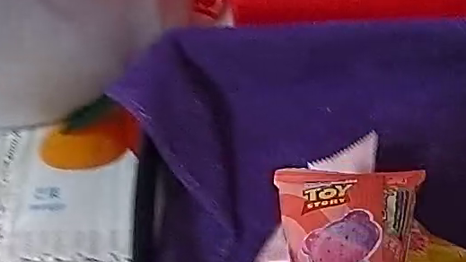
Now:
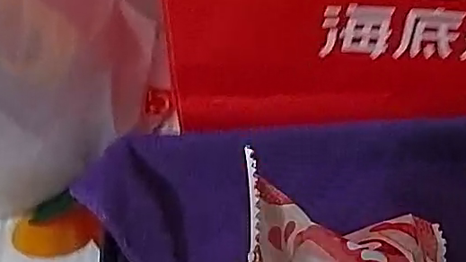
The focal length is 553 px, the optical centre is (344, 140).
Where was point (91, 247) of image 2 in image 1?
[128, 157]
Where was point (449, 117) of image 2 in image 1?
out of view
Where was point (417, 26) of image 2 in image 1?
out of view
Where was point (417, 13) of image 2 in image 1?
out of view
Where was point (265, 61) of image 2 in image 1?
out of view
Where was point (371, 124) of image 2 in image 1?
[450, 21]
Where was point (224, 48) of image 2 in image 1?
out of view
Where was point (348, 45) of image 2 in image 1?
out of view
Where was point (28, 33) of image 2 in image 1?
out of view
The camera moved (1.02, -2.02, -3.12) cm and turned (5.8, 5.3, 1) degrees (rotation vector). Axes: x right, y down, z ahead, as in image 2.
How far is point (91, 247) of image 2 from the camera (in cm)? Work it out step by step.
Match in image 1: (128, 157)
Lens distortion: too large to triangulate
Depth ≈ 24.7 cm
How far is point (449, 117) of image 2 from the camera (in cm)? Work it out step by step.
Match in image 1: out of view, so can't triangulate
Depth ≈ 28.3 cm
